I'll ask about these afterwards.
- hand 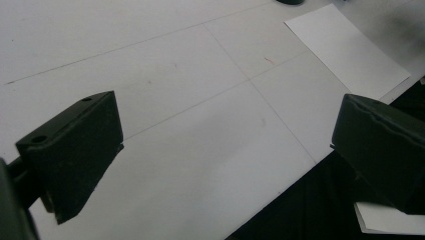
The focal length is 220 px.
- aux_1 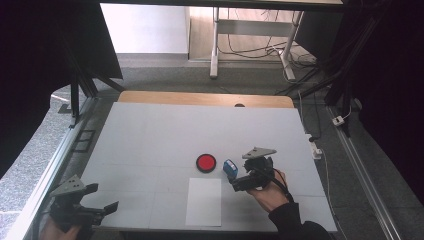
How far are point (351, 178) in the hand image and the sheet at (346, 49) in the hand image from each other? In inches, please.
6.7

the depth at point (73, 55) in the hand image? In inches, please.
8.0

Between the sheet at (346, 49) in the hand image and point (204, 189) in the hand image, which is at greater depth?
sheet at (346, 49) in the hand image

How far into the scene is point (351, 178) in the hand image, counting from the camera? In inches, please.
8.9

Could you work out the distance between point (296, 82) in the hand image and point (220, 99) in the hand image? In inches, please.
3.7

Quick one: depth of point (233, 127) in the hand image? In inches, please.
8.0

